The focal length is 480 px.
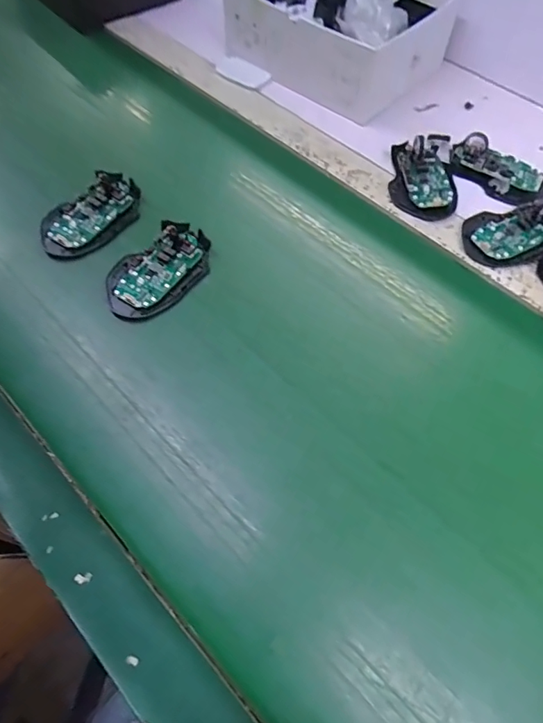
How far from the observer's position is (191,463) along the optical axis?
372mm

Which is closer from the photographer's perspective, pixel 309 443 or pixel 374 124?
pixel 309 443

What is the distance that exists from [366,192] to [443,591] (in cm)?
40.2

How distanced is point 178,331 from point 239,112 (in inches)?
12.85

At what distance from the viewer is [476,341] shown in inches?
17.22

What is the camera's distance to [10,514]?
0.35 metres

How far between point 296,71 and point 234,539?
1.877 feet

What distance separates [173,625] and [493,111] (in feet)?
2.23

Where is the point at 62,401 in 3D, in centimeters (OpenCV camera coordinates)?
(-17.9, 3.4, 40.8)

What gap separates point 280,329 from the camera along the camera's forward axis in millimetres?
431

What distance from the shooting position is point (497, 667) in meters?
0.35

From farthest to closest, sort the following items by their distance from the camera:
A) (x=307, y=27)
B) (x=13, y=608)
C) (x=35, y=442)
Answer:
(x=307, y=27), (x=13, y=608), (x=35, y=442)

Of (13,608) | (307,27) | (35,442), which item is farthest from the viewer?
(307,27)

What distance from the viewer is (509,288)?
465 millimetres

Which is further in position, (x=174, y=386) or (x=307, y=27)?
(x=307, y=27)

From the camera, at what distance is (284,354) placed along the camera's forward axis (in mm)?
423

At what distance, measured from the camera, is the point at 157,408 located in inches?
15.63

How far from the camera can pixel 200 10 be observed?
2.601 ft

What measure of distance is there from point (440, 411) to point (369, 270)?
15.1cm

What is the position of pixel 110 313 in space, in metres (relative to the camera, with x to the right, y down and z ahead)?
(-0.151, -0.045, 0.447)

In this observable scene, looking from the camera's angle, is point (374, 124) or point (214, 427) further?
point (374, 124)

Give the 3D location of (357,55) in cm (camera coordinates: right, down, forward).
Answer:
(9.6, -34.4, 53.5)

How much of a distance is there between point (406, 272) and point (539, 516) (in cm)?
24.9
